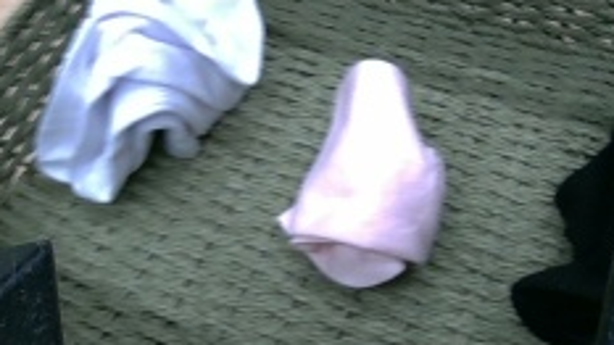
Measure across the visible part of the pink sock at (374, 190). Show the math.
Real size ≈ 7.8 cm
Opposite edges: (333, 280), (410, 113)
Size in the image = √((410 − 333)² + (280 − 113)²) = 184 px
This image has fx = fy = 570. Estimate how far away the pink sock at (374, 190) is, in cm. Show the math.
Distance = focal length × real size ÷ size in the image = 570 × 7.8 ÷ 184 = 24.2 cm
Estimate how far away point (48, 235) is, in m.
0.29
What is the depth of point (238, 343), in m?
0.26
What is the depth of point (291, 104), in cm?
30.9
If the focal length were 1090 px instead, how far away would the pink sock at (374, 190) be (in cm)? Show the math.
Distance = focal length × real size ÷ size in the image = 1090 × 7.8 ÷ 184 = 46.2 cm
